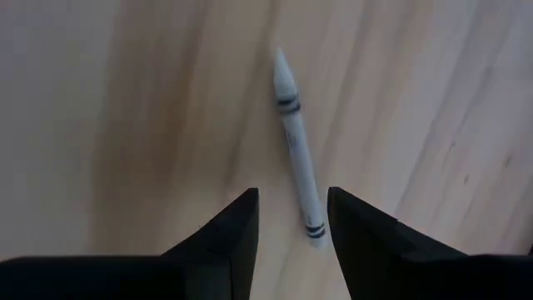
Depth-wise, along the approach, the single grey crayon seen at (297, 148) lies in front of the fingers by 1.5 cm.
